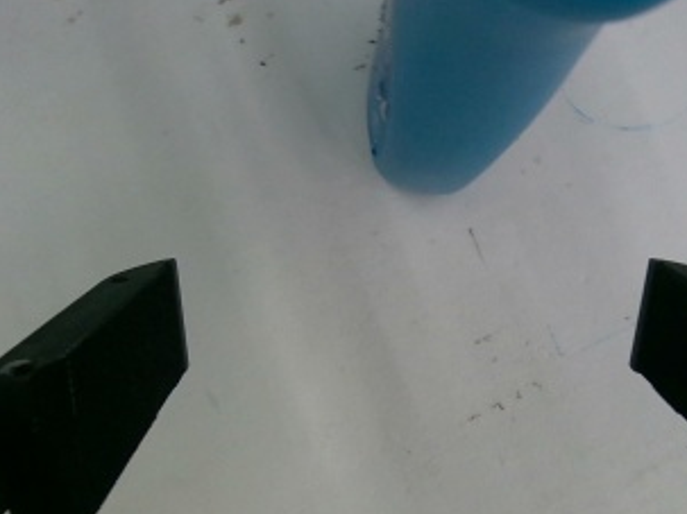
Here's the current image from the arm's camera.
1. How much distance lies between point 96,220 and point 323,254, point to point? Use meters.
0.095 meters
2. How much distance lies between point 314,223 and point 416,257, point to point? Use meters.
0.045 meters
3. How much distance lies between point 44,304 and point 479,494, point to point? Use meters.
0.193 meters
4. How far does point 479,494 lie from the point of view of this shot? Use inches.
7.8 inches
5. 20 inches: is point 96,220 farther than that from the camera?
no
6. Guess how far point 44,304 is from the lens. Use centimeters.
20.5 centimeters
